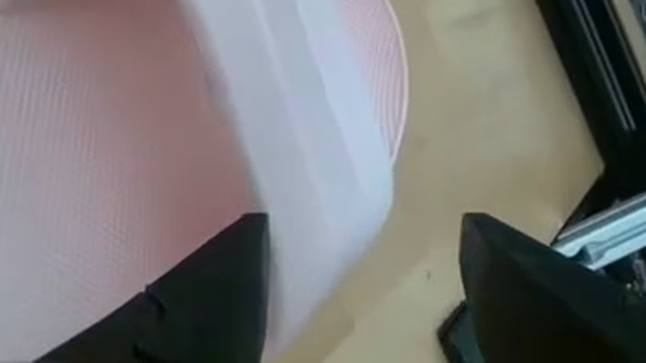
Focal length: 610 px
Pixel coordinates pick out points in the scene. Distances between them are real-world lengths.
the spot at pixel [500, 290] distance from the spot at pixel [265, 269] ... 36 millimeters.
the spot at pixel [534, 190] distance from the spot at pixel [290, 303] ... 243 millimeters.
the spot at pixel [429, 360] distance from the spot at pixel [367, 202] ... 115 millimeters.
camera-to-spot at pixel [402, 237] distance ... 247 millimeters.
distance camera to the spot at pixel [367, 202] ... 153 millimeters.
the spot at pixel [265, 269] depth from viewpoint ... 99 millimeters.
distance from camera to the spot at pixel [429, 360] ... 243 millimeters.
